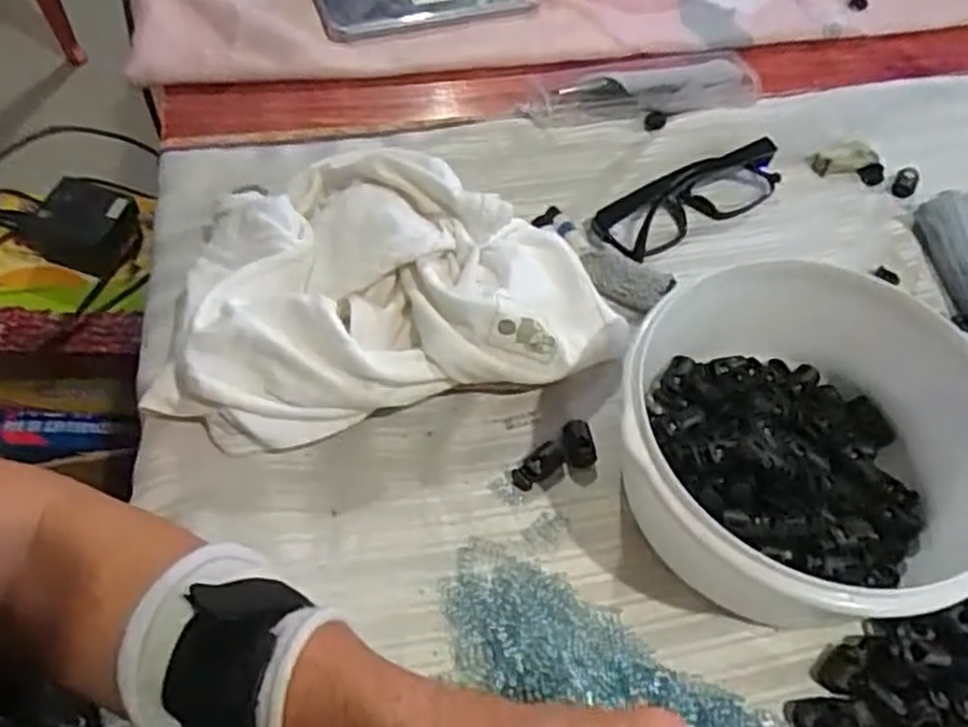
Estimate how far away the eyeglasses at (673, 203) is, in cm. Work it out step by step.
Endpoints: (594, 234), (776, 146)
Physical span ≈ 12.3 cm
Apparent span = sqrt((776 - 594)^2 + (234 - 146)^2) = 202 px
Focal length ≈ 770 px
Distance from the camera = focal length * physical span / apparent span = 770 * 12.3 / 202 = 46.9 cm
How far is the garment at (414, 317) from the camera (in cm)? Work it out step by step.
Endpoints: (139, 402), (595, 286)
Physical span ≈ 24.8 cm
Apparent span = sqrt((595 - 139)^2 + (402 - 286)^2) = 471 px
Distance from the camera = focal length * physical span / apparent span = 770 * 24.8 / 471 = 40.5 cm
